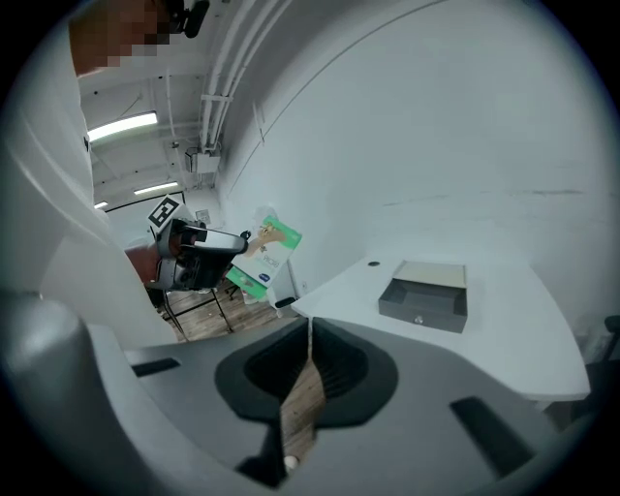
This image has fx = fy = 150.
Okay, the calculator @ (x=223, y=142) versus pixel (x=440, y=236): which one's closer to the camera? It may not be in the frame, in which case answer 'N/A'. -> N/A
What's the z-distance of pixel (x=356, y=259) from the camera, in centimetres? -> 99.1 centimeters
Which is further into the scene, the container @ (x=423, y=295) or pixel (x=247, y=203)? It may not be in the frame, in which case answer 'N/A'. -> pixel (x=247, y=203)
Point to any package, then give the depth in centimetres. It may not be in the frame, in which case answer 'N/A'. -> (x=263, y=253), 22.1 centimeters
